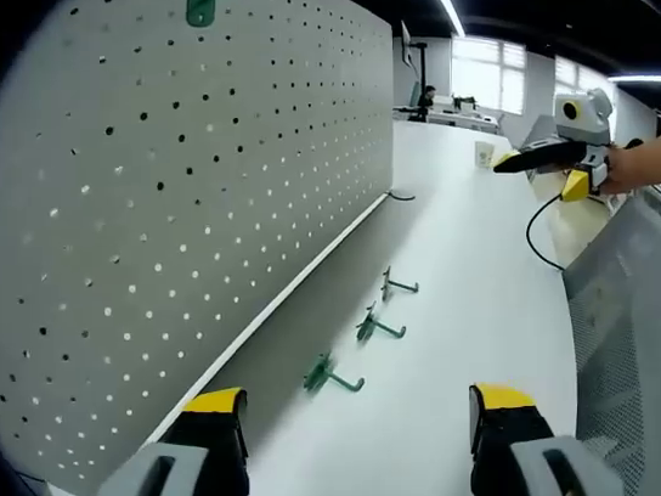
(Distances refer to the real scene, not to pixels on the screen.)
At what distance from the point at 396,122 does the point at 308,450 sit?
1.931 m

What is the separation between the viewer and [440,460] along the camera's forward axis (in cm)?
13.2

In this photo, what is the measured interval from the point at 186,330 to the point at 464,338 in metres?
0.266

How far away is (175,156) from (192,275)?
0.094 meters

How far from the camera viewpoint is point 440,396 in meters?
0.179

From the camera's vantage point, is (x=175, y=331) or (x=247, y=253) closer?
(x=175, y=331)

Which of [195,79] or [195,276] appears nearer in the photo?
[195,79]

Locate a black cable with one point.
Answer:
(529, 232)

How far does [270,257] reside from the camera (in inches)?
10.60

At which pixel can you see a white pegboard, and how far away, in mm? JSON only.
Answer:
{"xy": [182, 192], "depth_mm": 164}

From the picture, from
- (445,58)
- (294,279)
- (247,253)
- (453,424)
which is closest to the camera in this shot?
(453,424)

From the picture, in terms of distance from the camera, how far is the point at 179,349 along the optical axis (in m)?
0.182

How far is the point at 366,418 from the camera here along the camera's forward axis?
174 millimetres

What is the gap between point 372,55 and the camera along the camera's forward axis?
1.076ft

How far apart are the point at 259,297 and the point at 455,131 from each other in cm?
160.6

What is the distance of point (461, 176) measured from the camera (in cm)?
62.4

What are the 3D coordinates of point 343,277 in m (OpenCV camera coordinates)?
(0.016, 0.038, 0.325)

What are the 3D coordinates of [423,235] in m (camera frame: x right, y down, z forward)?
(0.148, -0.022, 0.392)

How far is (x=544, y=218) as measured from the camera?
424 millimetres
